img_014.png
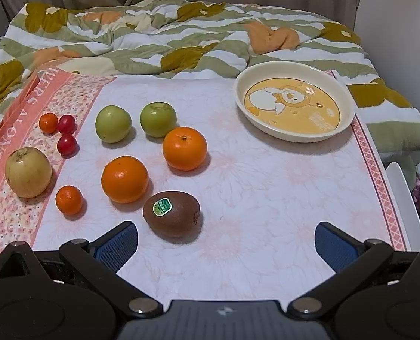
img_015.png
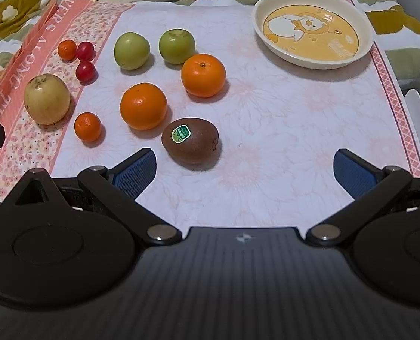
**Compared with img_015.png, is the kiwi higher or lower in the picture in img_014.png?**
lower

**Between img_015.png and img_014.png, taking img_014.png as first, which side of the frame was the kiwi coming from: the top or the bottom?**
the bottom

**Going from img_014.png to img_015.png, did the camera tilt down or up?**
down

